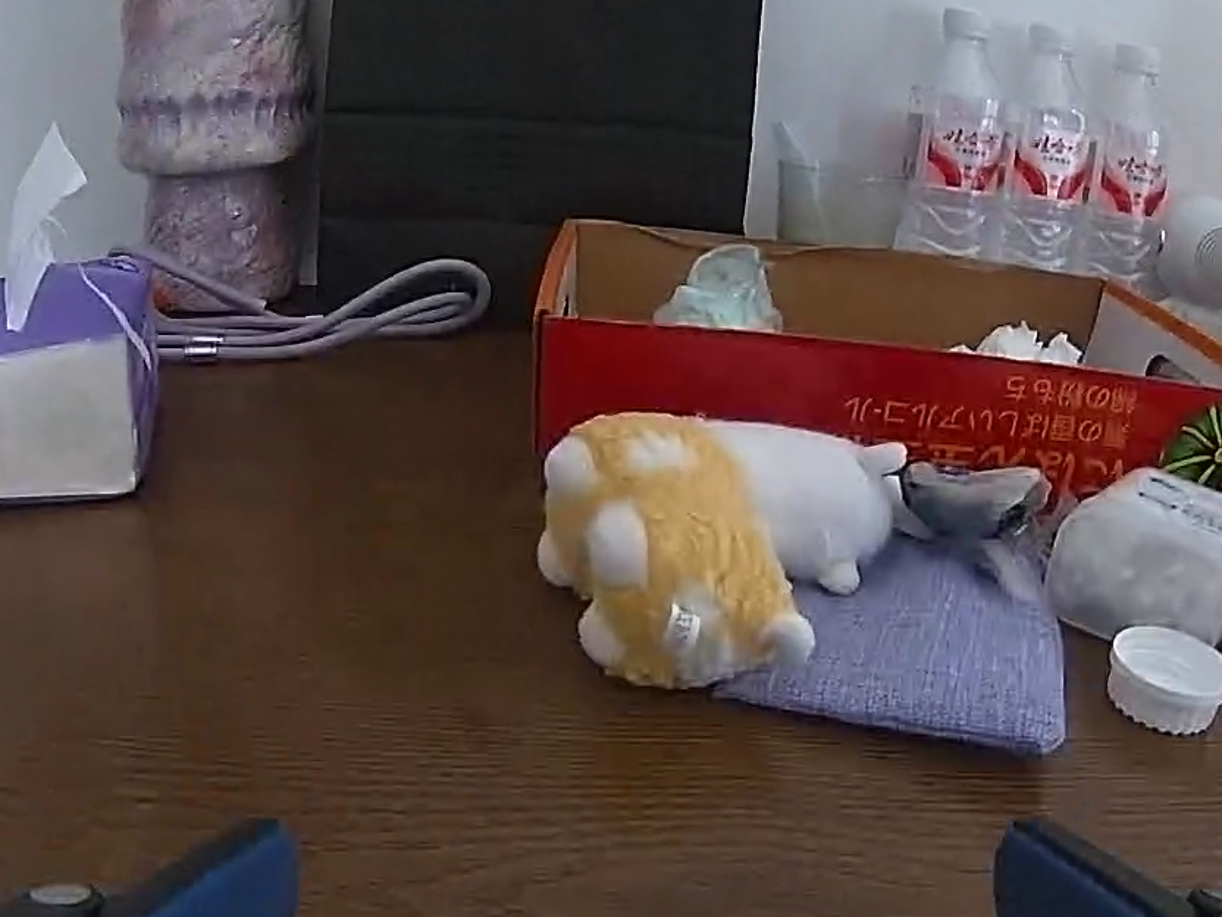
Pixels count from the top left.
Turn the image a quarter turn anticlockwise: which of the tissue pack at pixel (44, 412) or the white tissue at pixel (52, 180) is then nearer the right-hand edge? The tissue pack
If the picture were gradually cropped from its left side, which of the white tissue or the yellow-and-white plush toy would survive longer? The yellow-and-white plush toy
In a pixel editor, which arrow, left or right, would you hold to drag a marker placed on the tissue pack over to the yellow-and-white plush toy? Right
